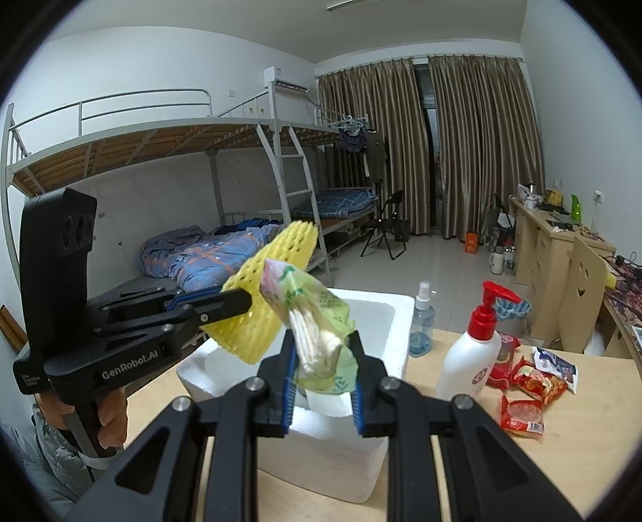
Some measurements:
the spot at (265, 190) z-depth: 2.92 m
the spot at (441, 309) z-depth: 1.70 m
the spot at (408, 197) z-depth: 3.29 m
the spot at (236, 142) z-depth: 2.09 m
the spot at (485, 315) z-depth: 0.18 m
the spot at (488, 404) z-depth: 0.25 m
